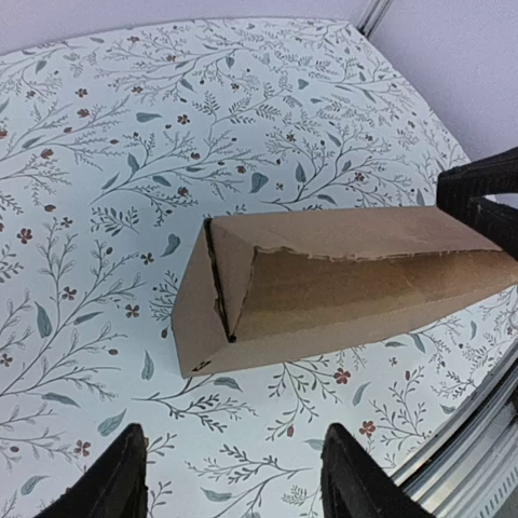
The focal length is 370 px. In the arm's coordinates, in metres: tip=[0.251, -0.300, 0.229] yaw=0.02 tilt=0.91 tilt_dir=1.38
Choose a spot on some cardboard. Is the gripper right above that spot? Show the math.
Cardboard: at (282, 286)
Spot straight below the gripper: (167, 425)
Offset right in the image ~ 0.026 m
Offset up in the image ~ 0.059 m
Image right, in the arm's axes = (cos(yaw), sin(yaw)) = (cos(0.02), sin(0.02)) = (1.000, 0.020)
Image up, in the arm's axes = (-sin(yaw), cos(yaw)) = (-0.020, 1.000)
Move = offset right * image right + offset up * image up = 0.026 * (1.000, 0.020) + 0.059 * (-0.020, 1.000) = (0.025, 0.060) m
Target = tip + move = (0.251, -0.300) + (0.025, 0.060) = (0.276, -0.240) m
Distance to move = sqrt(0.025**2 + 0.060**2) = 0.065 m
Lined up (within 0.02 m)? 0.065 >= 0.02, so no
